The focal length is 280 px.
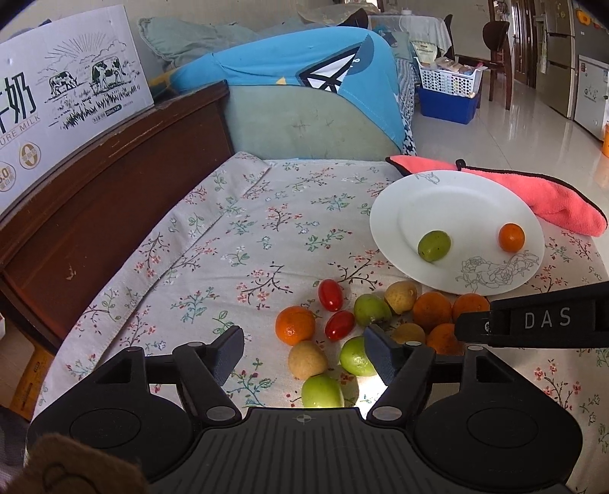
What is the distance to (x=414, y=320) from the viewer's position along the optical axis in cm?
20.5

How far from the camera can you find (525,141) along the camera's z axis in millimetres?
1187

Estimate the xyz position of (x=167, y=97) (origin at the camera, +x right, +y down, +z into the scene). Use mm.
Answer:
(-263, -317, 432)

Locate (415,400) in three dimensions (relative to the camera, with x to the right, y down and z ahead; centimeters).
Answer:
(3.0, 3.7, 6.6)

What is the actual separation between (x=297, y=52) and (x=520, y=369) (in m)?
0.49

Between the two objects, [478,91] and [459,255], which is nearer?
[459,255]

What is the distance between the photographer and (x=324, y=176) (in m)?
0.44

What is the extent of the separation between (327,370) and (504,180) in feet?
1.05

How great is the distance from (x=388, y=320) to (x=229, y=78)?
47.5 cm

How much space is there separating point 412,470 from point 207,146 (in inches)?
19.40

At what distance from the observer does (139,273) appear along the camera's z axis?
291 mm

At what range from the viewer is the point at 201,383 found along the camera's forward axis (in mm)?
74

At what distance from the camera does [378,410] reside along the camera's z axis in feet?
0.20

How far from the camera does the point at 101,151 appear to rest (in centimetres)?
23.4

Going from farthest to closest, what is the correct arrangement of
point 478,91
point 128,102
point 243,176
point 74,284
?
point 478,91 → point 243,176 → point 128,102 → point 74,284

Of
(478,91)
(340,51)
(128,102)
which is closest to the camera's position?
(128,102)

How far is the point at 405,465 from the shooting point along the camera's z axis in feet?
0.14

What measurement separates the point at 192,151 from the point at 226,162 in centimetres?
6.8

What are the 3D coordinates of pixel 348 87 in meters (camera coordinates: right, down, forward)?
(0.068, -0.271, 0.376)

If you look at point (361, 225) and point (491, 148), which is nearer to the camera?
point (361, 225)

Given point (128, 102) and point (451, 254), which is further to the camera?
point (128, 102)

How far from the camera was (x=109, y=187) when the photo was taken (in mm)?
265

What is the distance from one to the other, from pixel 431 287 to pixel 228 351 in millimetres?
178
